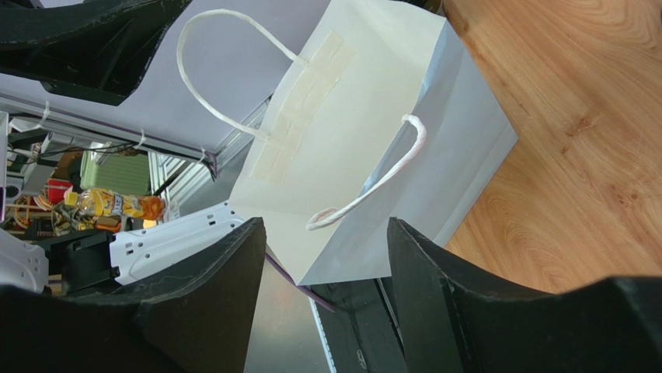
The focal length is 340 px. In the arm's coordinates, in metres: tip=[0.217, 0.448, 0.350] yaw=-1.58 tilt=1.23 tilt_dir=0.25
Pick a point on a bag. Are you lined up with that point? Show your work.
Bag: pixel (348, 91)
Spot straight below the gripper: (490, 254)
Error right in the image ≈ -0.068 m
Error up in the image ≈ 0.151 m
Image right, in the arm's axes = (cos(yaw), sin(yaw)) = (cos(-1.58), sin(-1.58)) = (-0.009, -1.000)
Image up, in the arm's axes = (-sin(yaw), cos(yaw)) = (1.000, -0.009)
Move = error right * image right + error up * image up = -0.068 * (-0.009, -1.000) + 0.151 * (1.000, -0.009) = (0.152, 0.067) m
Target = tip + move = (0.217, 0.448) + (0.152, 0.067) = (0.369, 0.515) m
Length of the move = sqrt(0.152^2 + 0.067^2) = 0.166 m
Lined up (within 0.02 m)? 0.166 >= 0.02, so no
